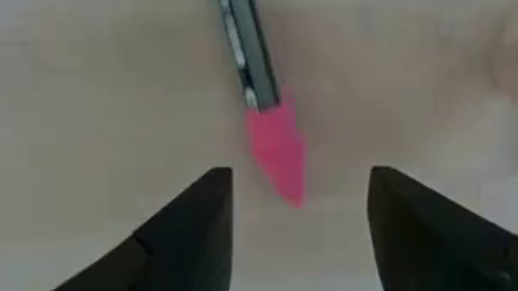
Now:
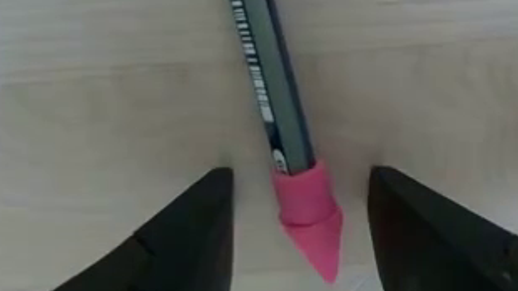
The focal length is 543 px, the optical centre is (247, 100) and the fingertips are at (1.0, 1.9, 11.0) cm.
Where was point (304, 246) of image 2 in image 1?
[273, 170]
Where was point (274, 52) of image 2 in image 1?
[244, 6]
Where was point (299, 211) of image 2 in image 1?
[268, 142]
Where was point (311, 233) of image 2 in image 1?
[279, 164]
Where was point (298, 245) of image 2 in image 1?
[267, 174]
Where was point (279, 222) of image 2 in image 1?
[250, 153]
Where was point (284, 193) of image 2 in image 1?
[255, 126]
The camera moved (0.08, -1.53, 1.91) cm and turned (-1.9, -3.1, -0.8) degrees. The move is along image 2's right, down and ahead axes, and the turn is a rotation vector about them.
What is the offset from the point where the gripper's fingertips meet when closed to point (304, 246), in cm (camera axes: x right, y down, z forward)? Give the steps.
Match in image 1: (273, 170)
Lens distortion: small
Corrected for the turn = (273, 170) rotated by (1.9, 3.1, 0.8) degrees = (302, 153)
Disparity in y = 153 - 246 = -93 px
Pixels from centre = 153 - 100 = 53 px
Depth = (focal length * move down - pixels from centre * move ahead) / disparity = (543 * (-1.53) - 53 * 1.91) / (-93) = (-830.79 - 101.23) / (-93) = -932.02 / (-93) = 10.0 cm
Right of the camera = (x - centre x) * depth / focal length = (304 - 247) * 10.0 / 543 = 1.0 cm
Down from the camera = (y - centre y) * depth / focal length = (246 - 100) * 10.0 / 543 = 2.7 cm
Offset = (right, down, depth) - fingertips = (1.0, 2.7, 10.0) - (1.0, 1.9, 11.0) = (0.0, 0.8, -1.0) cm
Would closing now pinch that exact spot? yes
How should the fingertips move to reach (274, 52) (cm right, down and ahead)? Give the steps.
Match in image 1: (244, 6)
Lens distortion: small
Corrected for the turn = (244, 6) rotated by (1.9, 3.1, 0.8) degrees = (275, -13)
Disparity in y = -13 - 52 = -65 px
Pixels from centre = -13 - 100 = -113 px
Depth = (focal length * move down - pixels from centre * move ahead) / disparity = (543 * (-1.53) - (-113) * 1.91) / (-65) = (-830.79 - (-215.83)) / (-65) = -614.96 / (-65) = 9.5 cm
Right of the camera = (x - centre x) * depth / focal length = (274 - 247) * 9.5 / 543 = 0.5 cm
Down from the camera = (y - centre y) * depth / focal length = (52 - 100) * 9.5 / 543 = -0.8 cm
Offset = (right, down, depth) - fingertips = (0.5, -0.8, 9.5) - (1.0, 1.9, 11.0) = (-0.5, -2.7, -1.5) cm
Would closing now pinch that exact spot? no
